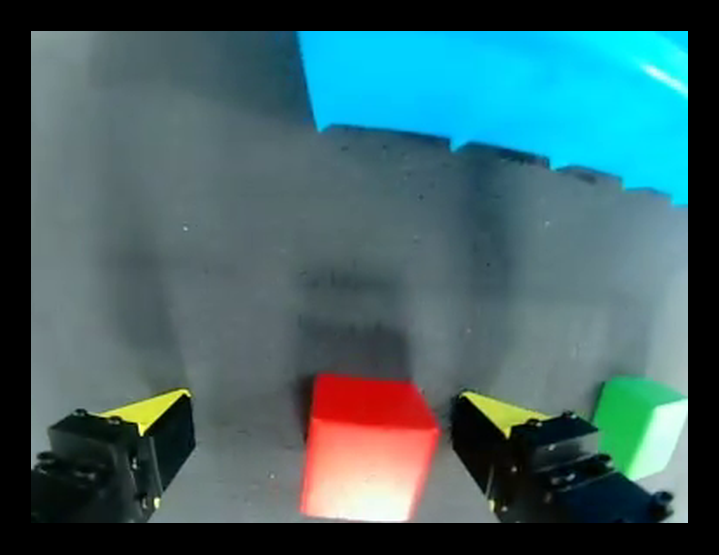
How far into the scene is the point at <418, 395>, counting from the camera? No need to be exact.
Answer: Roughly 4 in.
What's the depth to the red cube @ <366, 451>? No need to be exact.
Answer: The camera is 3 in from the red cube @ <366, 451>.
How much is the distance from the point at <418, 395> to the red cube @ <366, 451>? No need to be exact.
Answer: Estimated: 1 in.
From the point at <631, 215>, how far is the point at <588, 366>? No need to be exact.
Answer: About 2 in apart.
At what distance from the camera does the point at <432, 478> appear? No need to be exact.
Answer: Somewhere near 4 in.
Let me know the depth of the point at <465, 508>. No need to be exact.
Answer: It's about 4 in away.
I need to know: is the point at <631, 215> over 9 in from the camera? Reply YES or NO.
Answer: NO
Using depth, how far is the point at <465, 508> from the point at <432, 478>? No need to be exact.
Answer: My estimate is 1 in.
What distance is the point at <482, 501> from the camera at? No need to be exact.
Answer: Depth: 4 in.
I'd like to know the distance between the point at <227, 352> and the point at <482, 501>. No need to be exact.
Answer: approx 4 in
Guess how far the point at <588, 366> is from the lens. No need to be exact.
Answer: 4 in or so.
